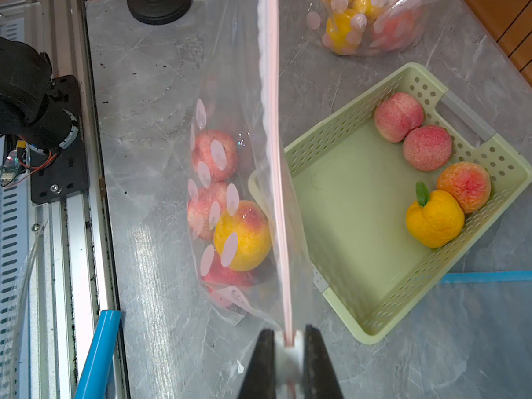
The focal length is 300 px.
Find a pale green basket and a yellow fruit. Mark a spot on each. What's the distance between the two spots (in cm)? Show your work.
Pale green basket: at (354, 176), depth ≈ 43.7 cm
Yellow fruit: at (433, 214), depth ≈ 36.1 cm
Offset in the image plane ≈ 9.2 cm
Depth offset = 43.7 - 36.1 = 7.6 cm
Straight-line distance = √(offset in the image plane² + depth offset²) = √(9.2² + 7.6²) = 11.9 cm
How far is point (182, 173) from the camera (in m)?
0.433
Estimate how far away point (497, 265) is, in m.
0.400
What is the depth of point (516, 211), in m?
0.431
